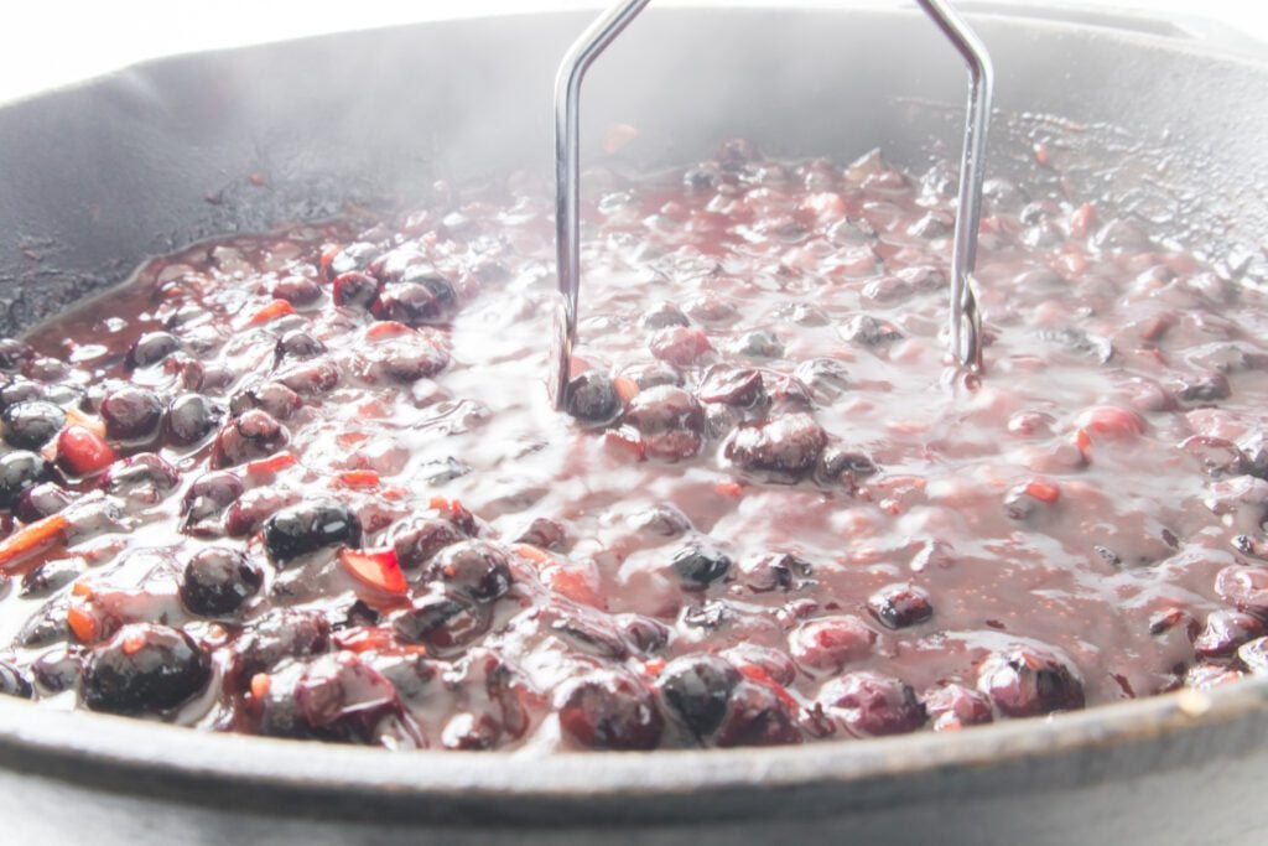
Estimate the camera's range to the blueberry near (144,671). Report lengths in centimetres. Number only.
19.9
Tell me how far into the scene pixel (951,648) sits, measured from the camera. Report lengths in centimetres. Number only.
21.7
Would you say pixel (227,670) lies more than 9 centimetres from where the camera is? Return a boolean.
true
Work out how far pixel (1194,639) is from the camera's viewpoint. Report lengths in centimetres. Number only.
22.0
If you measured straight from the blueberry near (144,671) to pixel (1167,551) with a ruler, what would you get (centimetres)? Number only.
13.9
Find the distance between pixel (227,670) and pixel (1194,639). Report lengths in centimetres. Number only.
12.4
